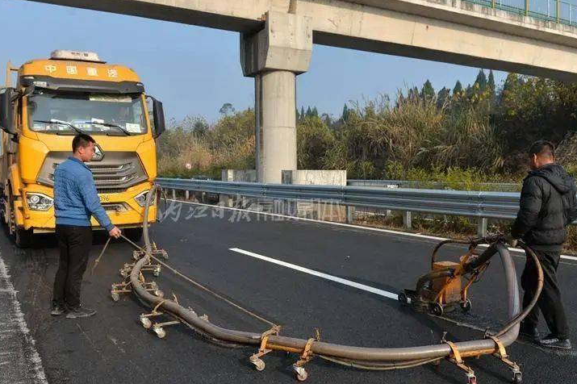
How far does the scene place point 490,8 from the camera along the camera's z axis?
19.0 meters

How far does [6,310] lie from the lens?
5.26 metres

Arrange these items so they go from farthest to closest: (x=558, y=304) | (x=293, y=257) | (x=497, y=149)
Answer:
(x=497, y=149)
(x=293, y=257)
(x=558, y=304)

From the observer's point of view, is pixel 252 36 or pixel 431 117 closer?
pixel 252 36

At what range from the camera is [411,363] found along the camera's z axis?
142 inches

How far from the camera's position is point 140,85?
31.5ft

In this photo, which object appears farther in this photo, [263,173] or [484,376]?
[263,173]

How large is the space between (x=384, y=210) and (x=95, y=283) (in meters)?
7.91

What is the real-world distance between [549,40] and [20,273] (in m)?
20.9

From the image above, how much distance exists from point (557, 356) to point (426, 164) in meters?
21.7

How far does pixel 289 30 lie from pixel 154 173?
357 inches

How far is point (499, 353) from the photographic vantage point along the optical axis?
148 inches

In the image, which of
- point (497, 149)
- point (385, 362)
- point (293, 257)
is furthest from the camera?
point (497, 149)

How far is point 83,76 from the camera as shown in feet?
29.9

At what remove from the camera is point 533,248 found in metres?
4.35

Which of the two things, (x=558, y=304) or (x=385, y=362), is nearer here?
(x=385, y=362)

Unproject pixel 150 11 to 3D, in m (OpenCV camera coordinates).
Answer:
(-3.99, -5.20, 15.12)

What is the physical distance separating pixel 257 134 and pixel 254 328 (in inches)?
543

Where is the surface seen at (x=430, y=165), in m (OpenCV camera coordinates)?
(6.57, -1.20, 24.84)

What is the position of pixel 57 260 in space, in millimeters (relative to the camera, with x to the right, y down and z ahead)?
(-3645, 1088, 8017)

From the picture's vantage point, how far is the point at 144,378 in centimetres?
359

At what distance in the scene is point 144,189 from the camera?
29.2 ft

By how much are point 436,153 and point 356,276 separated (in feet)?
62.8
